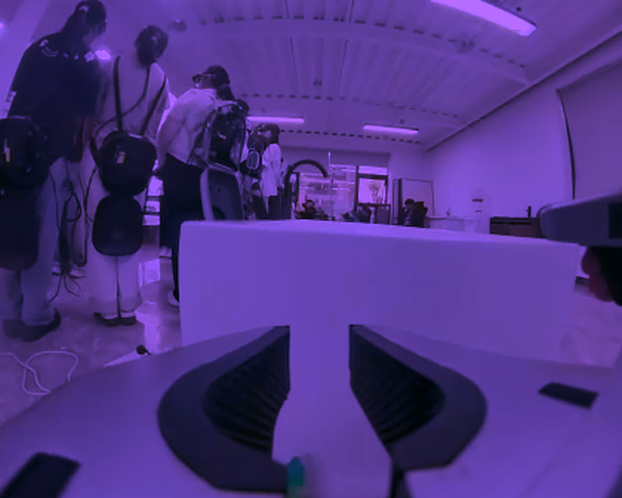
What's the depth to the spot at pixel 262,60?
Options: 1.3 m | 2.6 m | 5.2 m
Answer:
2.6 m
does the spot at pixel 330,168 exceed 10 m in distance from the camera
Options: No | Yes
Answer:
No
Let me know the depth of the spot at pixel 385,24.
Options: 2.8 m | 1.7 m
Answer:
1.7 m
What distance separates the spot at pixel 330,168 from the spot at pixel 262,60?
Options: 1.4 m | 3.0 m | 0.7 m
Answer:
3.0 m
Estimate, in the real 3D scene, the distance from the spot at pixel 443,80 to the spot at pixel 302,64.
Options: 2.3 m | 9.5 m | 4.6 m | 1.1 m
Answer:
2.3 m
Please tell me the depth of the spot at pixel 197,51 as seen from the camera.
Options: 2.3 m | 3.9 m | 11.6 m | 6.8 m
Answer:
2.3 m
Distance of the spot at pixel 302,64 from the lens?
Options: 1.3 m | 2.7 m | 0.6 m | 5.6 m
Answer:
2.7 m
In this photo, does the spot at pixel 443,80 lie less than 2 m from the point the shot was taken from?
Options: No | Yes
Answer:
No
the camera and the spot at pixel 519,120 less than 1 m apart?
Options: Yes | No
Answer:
No
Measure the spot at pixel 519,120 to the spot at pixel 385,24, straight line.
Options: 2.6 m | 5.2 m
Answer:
2.6 m
